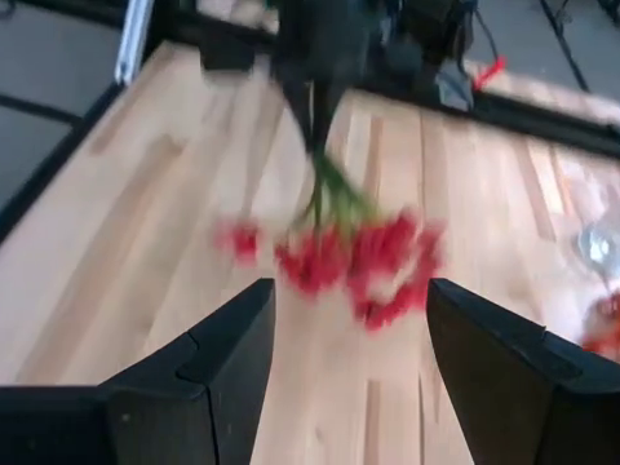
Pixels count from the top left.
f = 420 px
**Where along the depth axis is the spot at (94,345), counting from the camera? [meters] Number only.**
0.32

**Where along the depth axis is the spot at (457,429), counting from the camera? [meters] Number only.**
0.33

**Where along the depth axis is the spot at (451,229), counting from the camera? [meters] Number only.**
0.46

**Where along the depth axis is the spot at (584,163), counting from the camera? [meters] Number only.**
0.59

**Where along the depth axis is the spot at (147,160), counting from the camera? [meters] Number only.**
0.44

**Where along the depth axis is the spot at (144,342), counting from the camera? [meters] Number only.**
0.32

